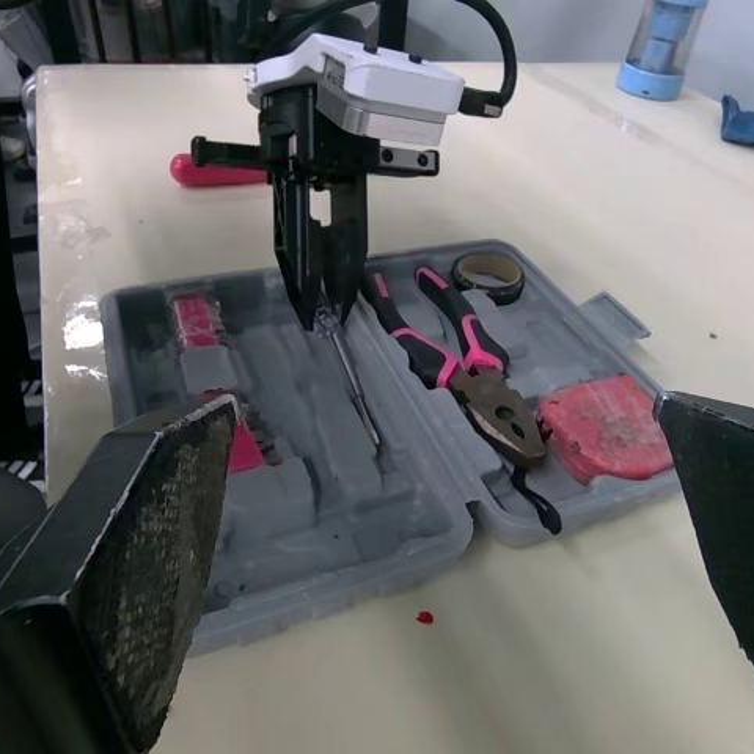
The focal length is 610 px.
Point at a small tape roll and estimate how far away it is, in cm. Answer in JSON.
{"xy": [490, 274], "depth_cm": 37.2}
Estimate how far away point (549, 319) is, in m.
0.355
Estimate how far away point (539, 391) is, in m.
0.298
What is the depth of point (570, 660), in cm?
21.3
